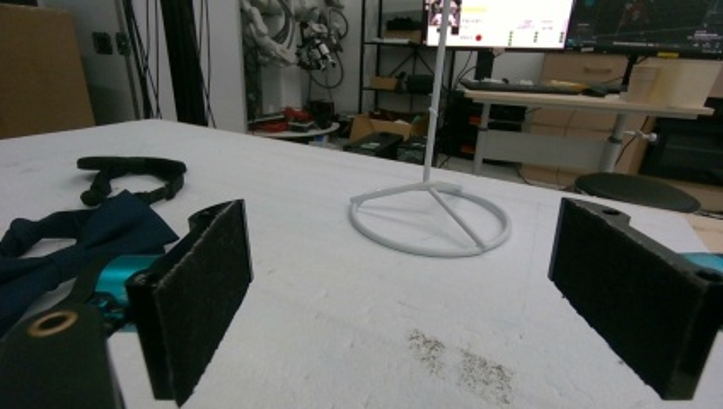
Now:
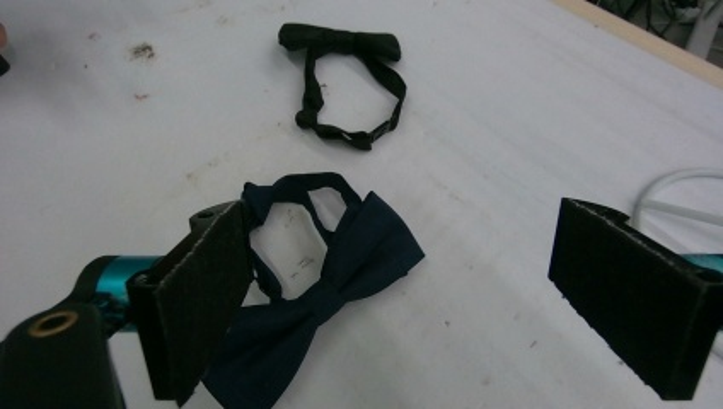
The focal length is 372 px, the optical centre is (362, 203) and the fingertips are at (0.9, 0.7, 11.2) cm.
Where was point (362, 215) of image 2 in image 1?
[114, 204]
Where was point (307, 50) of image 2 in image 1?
[101, 169]
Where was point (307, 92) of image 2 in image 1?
[95, 184]
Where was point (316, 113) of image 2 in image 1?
[104, 195]
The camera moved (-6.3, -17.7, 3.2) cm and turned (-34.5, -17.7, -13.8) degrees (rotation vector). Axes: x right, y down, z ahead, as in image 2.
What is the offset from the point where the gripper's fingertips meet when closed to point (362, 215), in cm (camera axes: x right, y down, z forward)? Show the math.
Same point in image 1: (114, 204)
Lens distortion: small
Corrected for the turn = (114, 204) rotated by (34.5, 17.7, 13.8) degrees = (255, -87)
Parallax in y = -87 - 215 = -302 px
Pixels from centre = -87 - 203 = -290 px
Depth = (focal length * move down - pixels from centre * move ahead) / parallax = (372 * (-17.7) - (-290) * 3.2) / (-302) = (-6584.4 - (-928)) / (-302) = -5656.4 / (-302) = 18.7 cm
Right of the camera = (x - centre x) * depth / focal length = (362 - 362) * 18.7 / 372 = 0.0 cm
Down from the camera = (y - centre y) * depth / focal length = (215 - 203) * 18.7 / 372 = 0.6 cm
Offset = (right, down, depth) - fingertips = (0.0, 0.6, 18.7) - (0.9, 0.7, 11.2) = (-0.9, -0.1, 7.5) cm
Would the fingertips close on that exact spot? no
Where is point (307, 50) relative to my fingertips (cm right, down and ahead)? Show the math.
Same point in image 1: (101, 169)
Lens distortion: small
Corrected for the turn = (101, 169) rotated by (34.5, 17.7, 13.8) degrees = (241, -139)
Parallax in y = -139 - 50 = -189 px
Pixels from centre = -139 - 203 = -342 px
Depth = (focal length * move down - pixels from centre * move ahead) / parallax = (372 * (-17.7) - (-342) * 3.2) / (-189) = (-6584.4 - (-1094.4)) / (-189) = -5490 / (-189) = 29.0 cm
Right of the camera = (x - centre x) * depth / focal length = (307 - 362) * 29.0 / 372 = -4.3 cm
Down from the camera = (y - centre y) * depth / focal length = (50 - 203) * 29.0 / 372 = -11.9 cm
Offset = (right, down, depth) - fingertips = (-4.3, -11.9, 29.0) - (0.9, 0.7, 11.2) = (-5.2, -12.6, 17.8) cm
Would the fingertips close on that exact spot? no
